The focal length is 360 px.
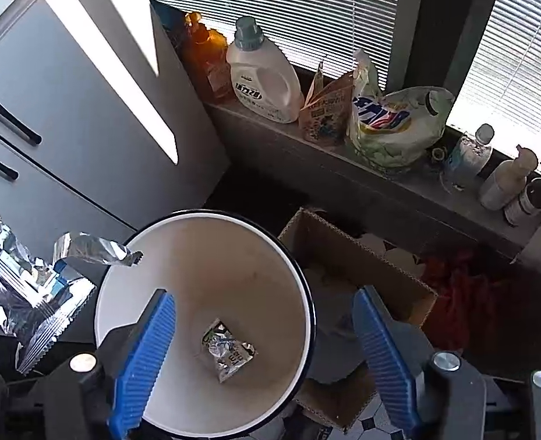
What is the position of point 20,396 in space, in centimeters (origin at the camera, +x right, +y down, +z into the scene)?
(-6.0, 4.4, 6.3)

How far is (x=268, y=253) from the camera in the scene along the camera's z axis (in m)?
0.386

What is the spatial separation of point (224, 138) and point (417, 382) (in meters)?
0.929

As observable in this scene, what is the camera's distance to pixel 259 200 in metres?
1.097

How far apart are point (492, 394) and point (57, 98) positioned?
1.905ft

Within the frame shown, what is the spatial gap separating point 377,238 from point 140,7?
86.1 centimetres

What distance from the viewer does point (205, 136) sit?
88.0cm

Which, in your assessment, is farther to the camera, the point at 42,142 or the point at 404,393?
the point at 42,142

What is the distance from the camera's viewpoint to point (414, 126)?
1.779ft

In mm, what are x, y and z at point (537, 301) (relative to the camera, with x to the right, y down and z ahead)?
(660, 211, 688)

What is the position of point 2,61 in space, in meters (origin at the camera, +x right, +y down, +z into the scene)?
(-0.348, -0.200, 0.332)

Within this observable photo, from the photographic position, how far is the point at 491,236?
0.645 m

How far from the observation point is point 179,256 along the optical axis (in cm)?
44.8

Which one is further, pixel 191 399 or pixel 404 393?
pixel 191 399

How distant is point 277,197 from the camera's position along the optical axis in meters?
1.092

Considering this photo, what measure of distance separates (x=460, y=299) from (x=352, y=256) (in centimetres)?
34.2

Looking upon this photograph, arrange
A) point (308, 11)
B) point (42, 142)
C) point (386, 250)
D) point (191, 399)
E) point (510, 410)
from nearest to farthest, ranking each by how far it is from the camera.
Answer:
point (510, 410) → point (191, 399) → point (42, 142) → point (308, 11) → point (386, 250)

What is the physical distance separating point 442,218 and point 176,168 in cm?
62.1

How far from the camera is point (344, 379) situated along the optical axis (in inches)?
29.54

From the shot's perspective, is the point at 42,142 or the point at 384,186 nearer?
the point at 42,142

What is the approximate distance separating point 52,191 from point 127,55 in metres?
0.266

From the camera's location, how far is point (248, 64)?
633 mm

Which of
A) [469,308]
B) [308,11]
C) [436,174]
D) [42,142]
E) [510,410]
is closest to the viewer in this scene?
[510,410]
